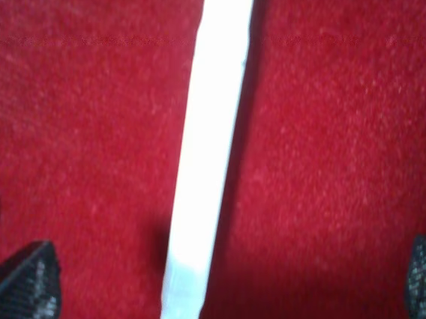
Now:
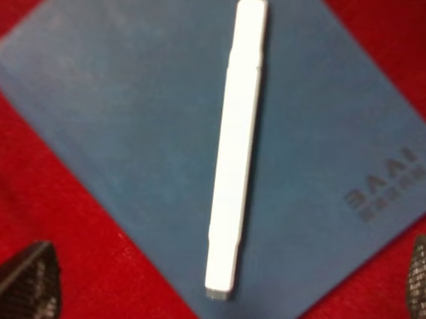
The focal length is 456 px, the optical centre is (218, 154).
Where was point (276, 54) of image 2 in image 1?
out of view
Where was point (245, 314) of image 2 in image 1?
out of view
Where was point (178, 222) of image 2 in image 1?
out of view
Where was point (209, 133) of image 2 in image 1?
out of view
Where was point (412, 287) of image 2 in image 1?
on the gripper
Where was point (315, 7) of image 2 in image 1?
out of view
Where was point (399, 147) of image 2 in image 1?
out of view
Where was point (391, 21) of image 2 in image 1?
out of view
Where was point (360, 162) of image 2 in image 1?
out of view
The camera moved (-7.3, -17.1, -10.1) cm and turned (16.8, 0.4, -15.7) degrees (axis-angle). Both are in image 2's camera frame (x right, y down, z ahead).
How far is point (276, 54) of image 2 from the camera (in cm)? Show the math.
In image 1: out of view, so can't triangulate
Estimated depth: about 23.2 cm
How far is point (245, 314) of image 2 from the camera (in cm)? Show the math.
In image 1: out of view, so can't triangulate
Estimated depth: about 24.1 cm
